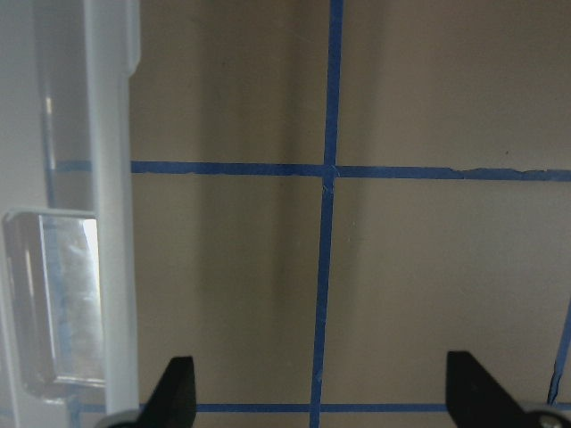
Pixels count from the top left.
Let me know the depth of the spot at pixel column 446, row 209. Tell me briefly.
Somewhere near 14.3 in.
Give me the range from the camera to the spot at pixel column 335, row 180. Tell me briefly.
Roughly 13.9 in.
Tell me how far into the scene the spot at pixel column 336, row 53 sits, measured from the camera. Tell me briefly.
Roughly 12.8 in.
In this picture, how far from the camera is the spot at pixel column 454, row 98? Tell me briefly.
Approximately 13.3 in.
How far is the spot at pixel column 450, row 186 from where the picture was taken? Answer in a sentence.
I'd estimate 14.1 in.
The spot at pixel column 395, row 64 — depth? Answer in a sentence.
Its depth is about 13.0 in.
